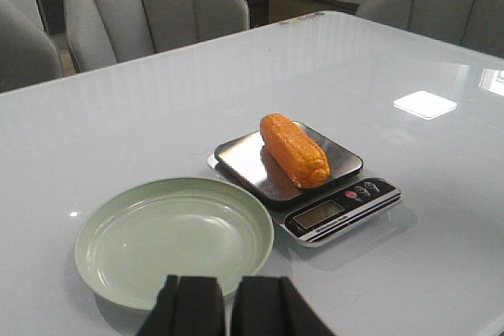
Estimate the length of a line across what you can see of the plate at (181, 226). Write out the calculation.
Physical span ≈ 19.4 cm
Opposite edges: (75, 260), (271, 222)
Span in the image = √((271 - 75)² + (260 - 222)²) = 200 px
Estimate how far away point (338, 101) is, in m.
0.739
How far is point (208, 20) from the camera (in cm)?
120.5
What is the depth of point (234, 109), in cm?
73.6
